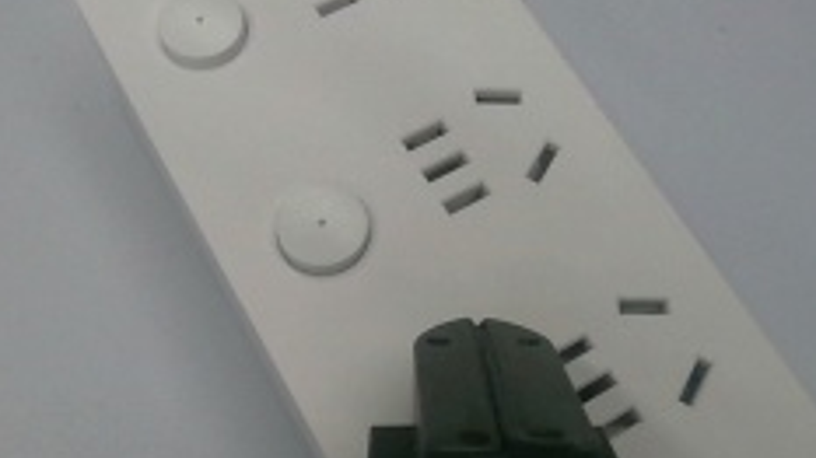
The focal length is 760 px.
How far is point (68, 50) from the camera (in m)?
0.16
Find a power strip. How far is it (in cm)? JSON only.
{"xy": [415, 187], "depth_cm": 11.8}
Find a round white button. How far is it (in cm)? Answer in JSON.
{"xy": [204, 19], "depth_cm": 12.4}
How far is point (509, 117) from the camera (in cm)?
12.2
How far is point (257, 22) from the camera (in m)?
0.13
